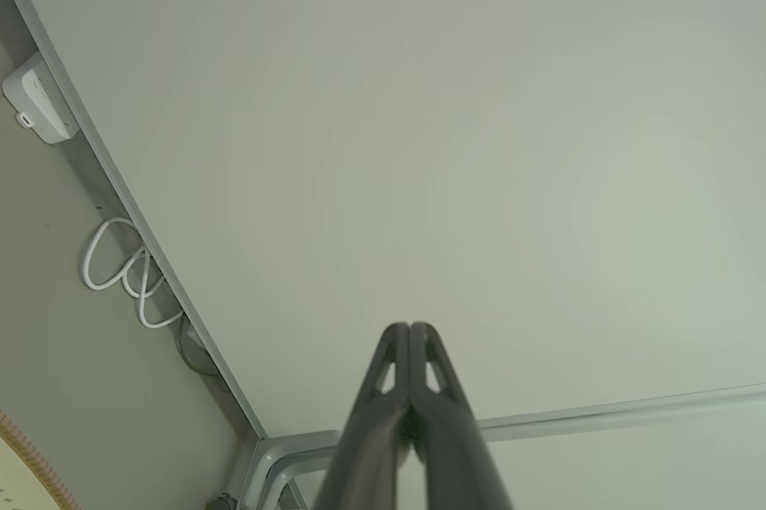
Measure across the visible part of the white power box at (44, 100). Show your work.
True span ≈ 6.2 cm
Edge pixels: (16, 115), (60, 92)
Span in pixels = √((60 - 16)² + (115 - 92)²) = 50 px
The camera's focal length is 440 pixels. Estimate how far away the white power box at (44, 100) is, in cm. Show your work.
Depth = focal length × true span / span in pixels = 440 × 6.2 / 50 = 54.6 cm
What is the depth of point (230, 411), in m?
0.939
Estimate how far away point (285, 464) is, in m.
0.970
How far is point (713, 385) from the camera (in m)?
0.829
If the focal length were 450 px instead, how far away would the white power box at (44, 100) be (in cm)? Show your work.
Depth = focal length × true span / span in pixels = 450 × 6.2 / 50 = 55.8 cm
